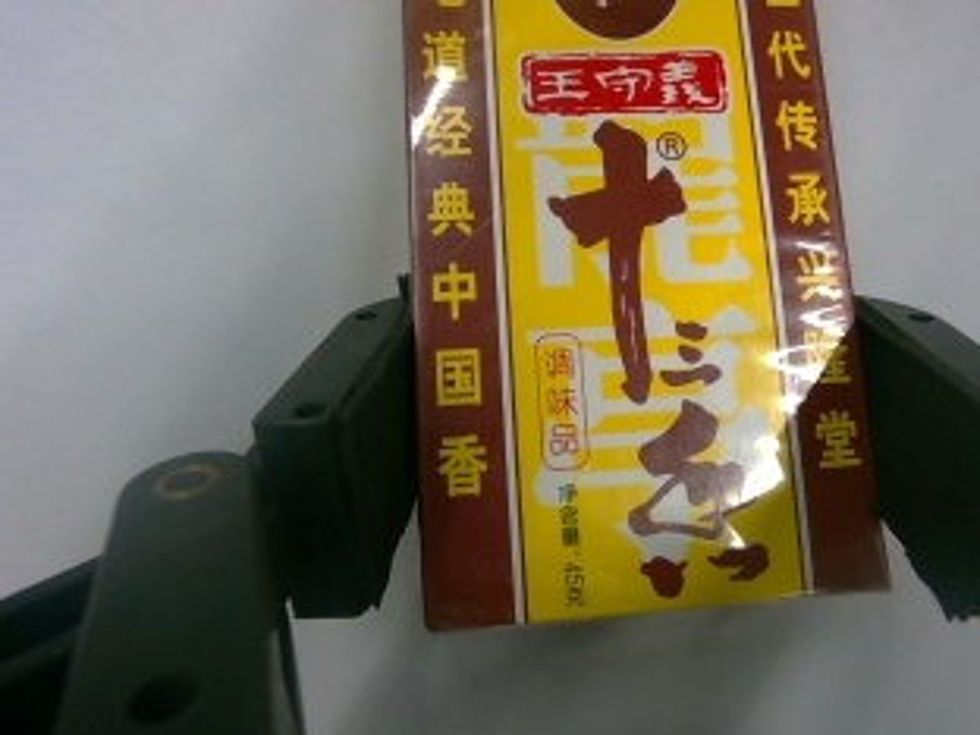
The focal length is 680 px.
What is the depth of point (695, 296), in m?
0.081
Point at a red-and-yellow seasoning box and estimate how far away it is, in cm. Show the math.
Position in the image: (648, 463)
Opposite edges: (416, 315), (849, 292)
Span in the image = sqrt((849 - 416)^2 + (315 - 292)^2) = 434 px
Actual span: about 5.2 cm
Distance = focal length * actual span / span in the image = 680 * 5.2 / 434 = 8.1 cm
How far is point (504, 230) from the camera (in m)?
0.080
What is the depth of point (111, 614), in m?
0.045
